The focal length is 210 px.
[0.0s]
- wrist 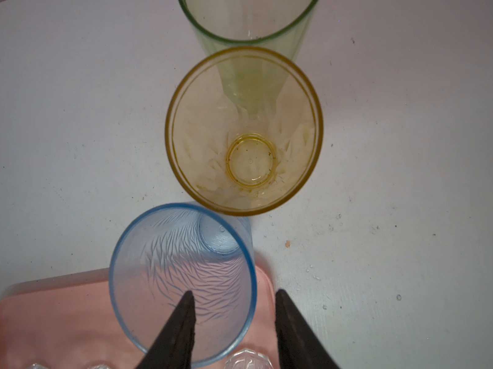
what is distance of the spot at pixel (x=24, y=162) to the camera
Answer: Around 273 mm
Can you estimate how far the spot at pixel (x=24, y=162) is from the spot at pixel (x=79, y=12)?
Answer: Around 211 mm
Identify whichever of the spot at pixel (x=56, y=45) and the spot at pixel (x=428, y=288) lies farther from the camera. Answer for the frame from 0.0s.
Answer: The spot at pixel (x=56, y=45)
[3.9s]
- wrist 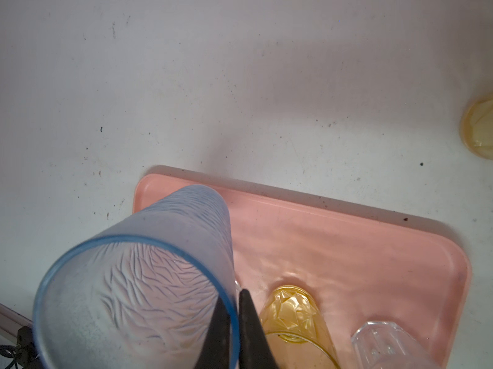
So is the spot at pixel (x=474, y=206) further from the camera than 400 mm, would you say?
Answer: No
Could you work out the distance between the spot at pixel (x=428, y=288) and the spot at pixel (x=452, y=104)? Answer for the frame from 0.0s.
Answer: Around 186 mm
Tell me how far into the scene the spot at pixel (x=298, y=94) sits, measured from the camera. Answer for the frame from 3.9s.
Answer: Around 244 mm
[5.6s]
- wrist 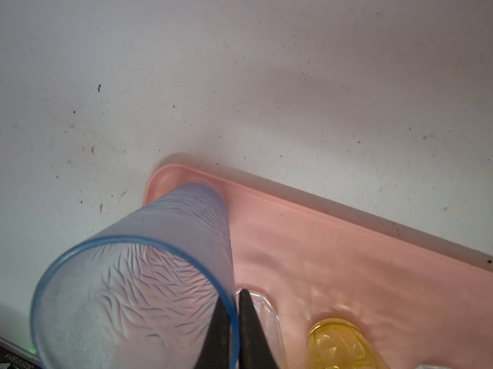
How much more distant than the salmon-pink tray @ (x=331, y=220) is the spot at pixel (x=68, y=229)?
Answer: Around 35 mm
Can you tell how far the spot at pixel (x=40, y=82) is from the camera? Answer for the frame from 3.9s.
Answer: Around 331 mm
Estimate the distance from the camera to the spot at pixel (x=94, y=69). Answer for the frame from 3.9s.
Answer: Around 305 mm
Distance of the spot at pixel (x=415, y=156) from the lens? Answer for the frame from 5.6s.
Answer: Around 197 mm
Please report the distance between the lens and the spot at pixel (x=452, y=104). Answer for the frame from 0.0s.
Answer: Around 238 mm
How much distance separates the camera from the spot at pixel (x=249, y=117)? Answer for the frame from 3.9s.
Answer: Around 258 mm
